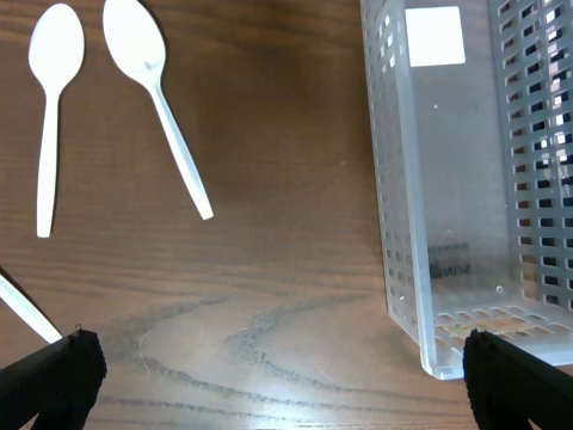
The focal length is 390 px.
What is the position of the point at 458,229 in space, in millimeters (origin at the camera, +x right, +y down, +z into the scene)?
(135, 12, 304)

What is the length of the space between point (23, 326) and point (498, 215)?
36.7cm

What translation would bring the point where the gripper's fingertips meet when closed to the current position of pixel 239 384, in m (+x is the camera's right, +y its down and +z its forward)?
(-0.032, 0.092, 0.192)

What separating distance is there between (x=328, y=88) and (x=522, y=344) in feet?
0.705

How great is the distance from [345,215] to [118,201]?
0.168 meters

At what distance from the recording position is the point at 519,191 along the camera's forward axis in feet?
0.970

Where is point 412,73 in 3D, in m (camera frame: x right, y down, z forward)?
(0.097, -0.110, 0.301)

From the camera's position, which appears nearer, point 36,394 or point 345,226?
point 36,394

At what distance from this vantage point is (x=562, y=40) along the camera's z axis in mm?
247

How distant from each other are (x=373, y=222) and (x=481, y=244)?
0.089 m

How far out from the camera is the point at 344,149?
0.297 m

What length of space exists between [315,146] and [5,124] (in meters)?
0.226

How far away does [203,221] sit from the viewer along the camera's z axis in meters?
0.286

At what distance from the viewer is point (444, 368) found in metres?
0.209

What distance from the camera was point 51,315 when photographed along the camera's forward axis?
0.274 metres

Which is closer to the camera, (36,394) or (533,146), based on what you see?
(36,394)

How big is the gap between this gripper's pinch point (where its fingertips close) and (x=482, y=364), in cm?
4.7

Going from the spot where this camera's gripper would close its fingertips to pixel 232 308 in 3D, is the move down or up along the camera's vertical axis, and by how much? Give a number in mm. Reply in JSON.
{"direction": "down", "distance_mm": 36}

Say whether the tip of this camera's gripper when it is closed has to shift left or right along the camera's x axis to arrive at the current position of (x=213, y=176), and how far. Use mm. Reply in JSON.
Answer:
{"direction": "left", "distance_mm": 52}

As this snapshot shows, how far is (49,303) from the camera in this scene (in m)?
0.274

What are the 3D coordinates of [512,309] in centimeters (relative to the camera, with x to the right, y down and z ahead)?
(17.1, 7.2, 29.3)

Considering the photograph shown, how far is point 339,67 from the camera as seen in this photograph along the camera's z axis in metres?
0.298

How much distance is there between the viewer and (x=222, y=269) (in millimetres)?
287

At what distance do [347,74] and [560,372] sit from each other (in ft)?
0.872

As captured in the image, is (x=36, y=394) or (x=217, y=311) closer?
(x=36, y=394)
